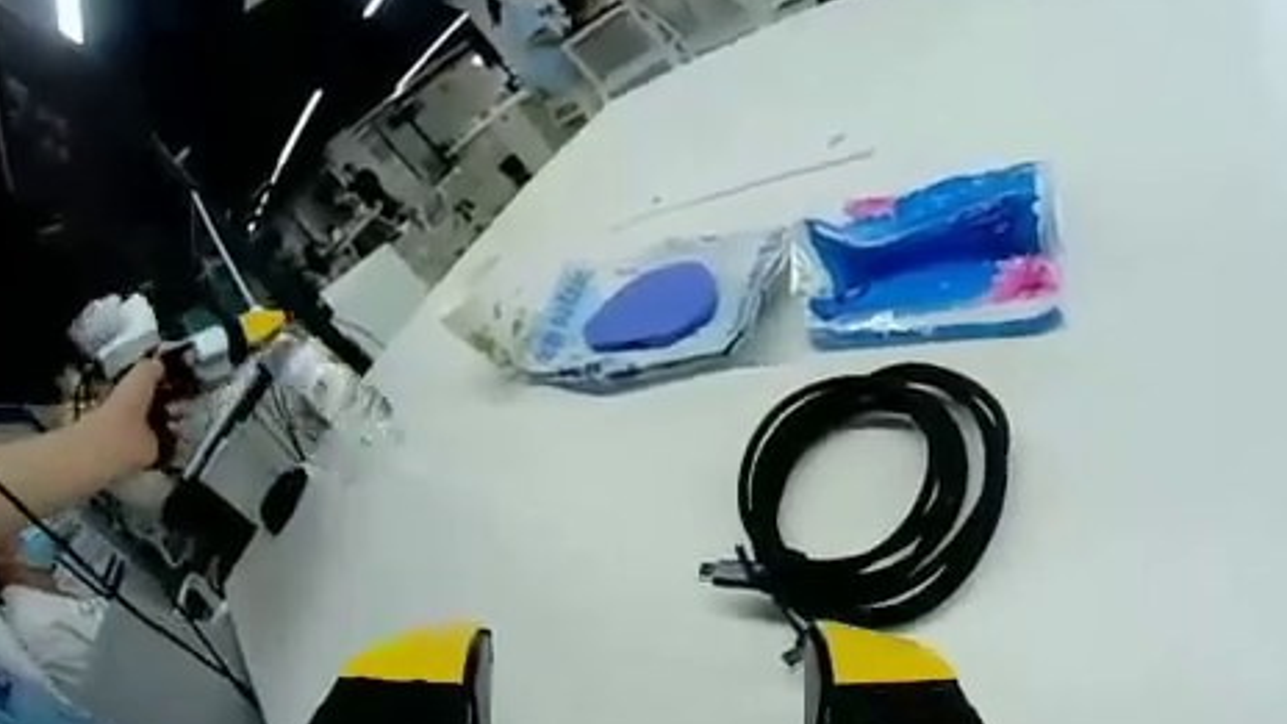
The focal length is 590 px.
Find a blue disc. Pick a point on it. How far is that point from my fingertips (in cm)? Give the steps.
Where the fingertips would meet: at (681, 608), depth ≈ 12.8 cm
Blue disc: at (664, 303), depth ≈ 38.6 cm
Forward = object depth − fingertip depth = 38.6 − 12.8 = 25.8 cm
Right of the fingertips ≈ 1.0 cm
Down from the fingertips ≈ -9.9 cm
Total distance = √(forward² + right² + down²) = √(25.8² + 1.0² + (-9.9)²) = 27.7 cm
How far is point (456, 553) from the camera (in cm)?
35.4
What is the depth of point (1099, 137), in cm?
23.9
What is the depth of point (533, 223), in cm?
81.4
